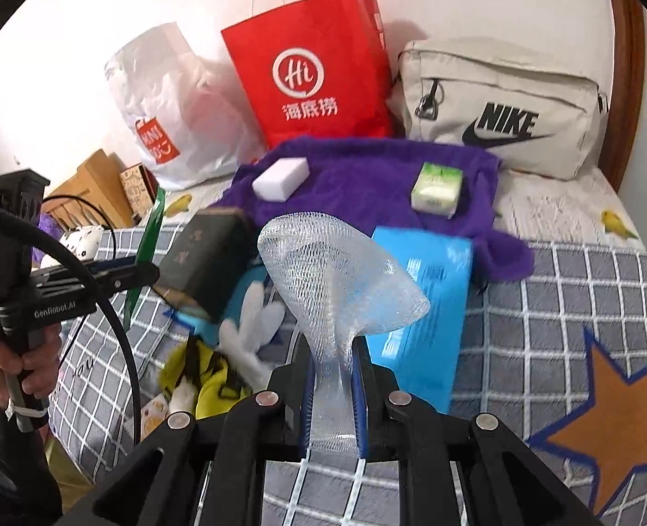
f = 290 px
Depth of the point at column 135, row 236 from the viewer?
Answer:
~442 millimeters
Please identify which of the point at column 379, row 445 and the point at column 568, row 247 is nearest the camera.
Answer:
the point at column 379, row 445
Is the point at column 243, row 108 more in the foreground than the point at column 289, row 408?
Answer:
no
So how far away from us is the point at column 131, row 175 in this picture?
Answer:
~783 millimeters
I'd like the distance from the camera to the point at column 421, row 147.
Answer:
~376 millimeters
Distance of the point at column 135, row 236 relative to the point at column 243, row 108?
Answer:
~320 millimeters
